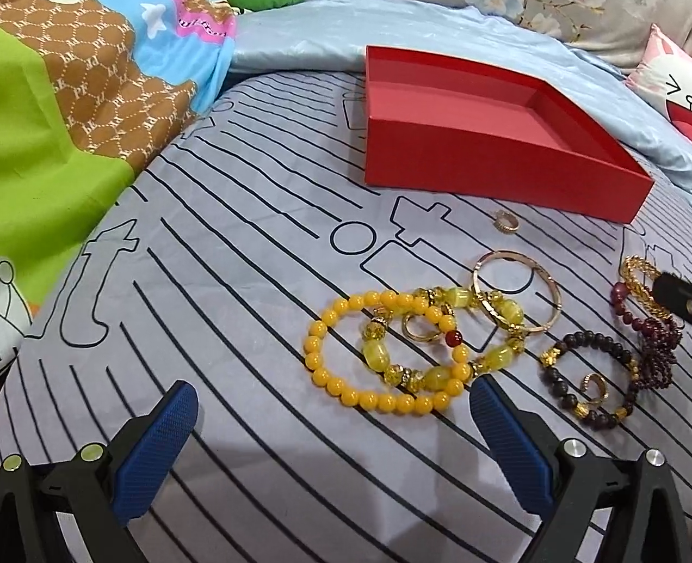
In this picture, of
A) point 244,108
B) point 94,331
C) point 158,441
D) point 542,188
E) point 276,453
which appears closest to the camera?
point 158,441

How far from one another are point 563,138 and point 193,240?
389 millimetres

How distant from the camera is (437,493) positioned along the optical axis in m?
0.106

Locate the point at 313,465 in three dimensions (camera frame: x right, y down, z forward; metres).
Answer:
(-0.012, 0.070, 0.112)

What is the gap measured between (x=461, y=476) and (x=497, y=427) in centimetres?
3.7

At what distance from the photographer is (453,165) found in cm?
19.5

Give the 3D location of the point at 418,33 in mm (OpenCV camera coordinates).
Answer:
(133, -438, 464)

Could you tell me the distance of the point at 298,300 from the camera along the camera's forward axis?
0.159 metres

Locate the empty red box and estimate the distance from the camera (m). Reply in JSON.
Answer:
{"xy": [483, 146], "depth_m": 0.181}

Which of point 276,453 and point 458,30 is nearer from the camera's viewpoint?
point 276,453

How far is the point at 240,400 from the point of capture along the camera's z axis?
0.126 metres

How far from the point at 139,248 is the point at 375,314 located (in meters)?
0.144

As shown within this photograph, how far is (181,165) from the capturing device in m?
0.229

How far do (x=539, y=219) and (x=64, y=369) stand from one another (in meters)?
0.306

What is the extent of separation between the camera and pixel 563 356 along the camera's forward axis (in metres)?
0.143

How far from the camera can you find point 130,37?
0.231 m

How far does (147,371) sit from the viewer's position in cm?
12.9

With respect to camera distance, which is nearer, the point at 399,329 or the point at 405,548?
the point at 405,548

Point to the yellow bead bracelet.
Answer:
(336,348)
